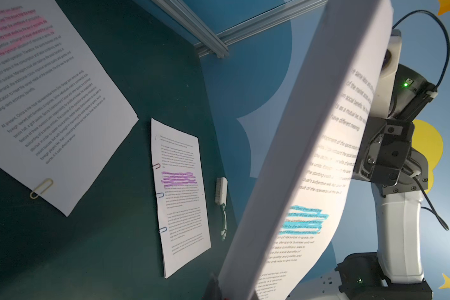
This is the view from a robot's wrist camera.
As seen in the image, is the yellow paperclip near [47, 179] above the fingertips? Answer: Yes.
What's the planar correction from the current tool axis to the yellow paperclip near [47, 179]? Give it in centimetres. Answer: Move the gripper 21.4 centimetres to the left and 4.3 centimetres down.
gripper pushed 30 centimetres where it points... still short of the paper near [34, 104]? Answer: No
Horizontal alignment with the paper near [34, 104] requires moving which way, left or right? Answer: Looks like left.
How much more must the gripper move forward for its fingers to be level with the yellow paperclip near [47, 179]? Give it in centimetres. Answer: 15.1 centimetres from the fingertips.
